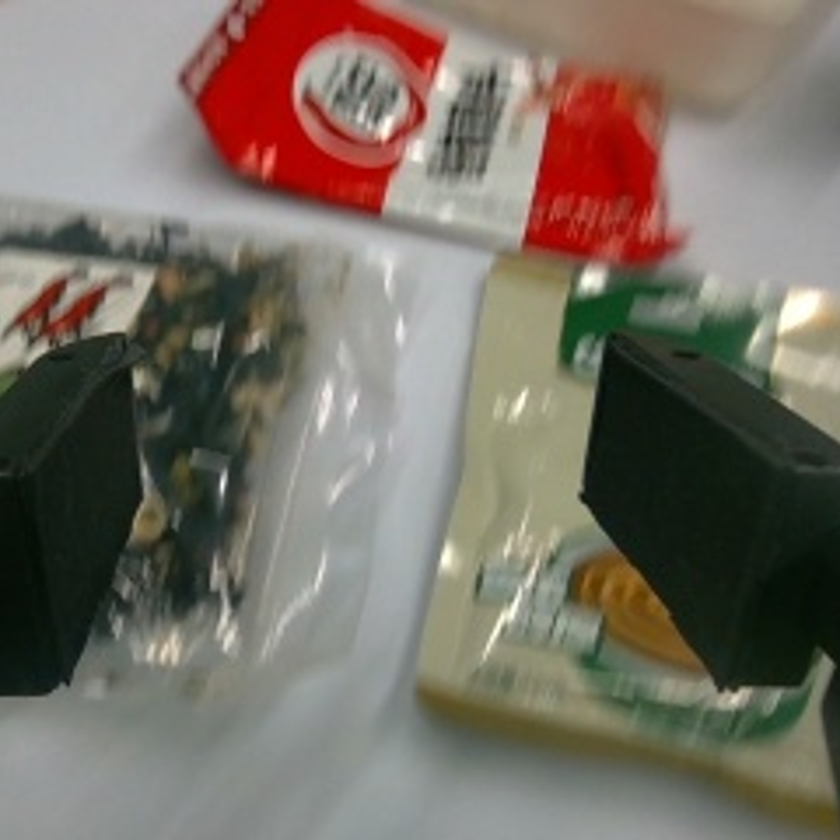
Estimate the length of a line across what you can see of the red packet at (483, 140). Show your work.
Physical size ≈ 21.2 cm
Opposite edges: (194, 58), (659, 191)
Size in the image = √((659 − 194)² + (191 − 58)²) = 484 px
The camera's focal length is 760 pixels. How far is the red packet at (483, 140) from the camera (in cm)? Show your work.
Depth = focal length × physical size / size in the image = 760 × 21.2 / 484 = 33.3 cm
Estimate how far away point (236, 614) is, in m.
0.188
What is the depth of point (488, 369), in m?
0.273
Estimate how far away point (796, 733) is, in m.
0.189
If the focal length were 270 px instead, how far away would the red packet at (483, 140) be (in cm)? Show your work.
Depth = focal length × physical size / size in the image = 270 × 21.2 / 484 = 11.8 cm
